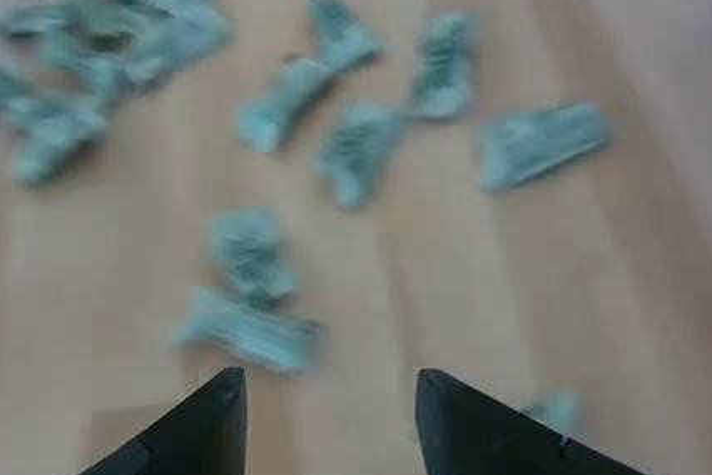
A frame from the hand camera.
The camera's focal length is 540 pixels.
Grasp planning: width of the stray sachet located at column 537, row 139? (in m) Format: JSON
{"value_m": 0.027}
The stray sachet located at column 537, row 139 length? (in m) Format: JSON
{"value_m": 0.055}
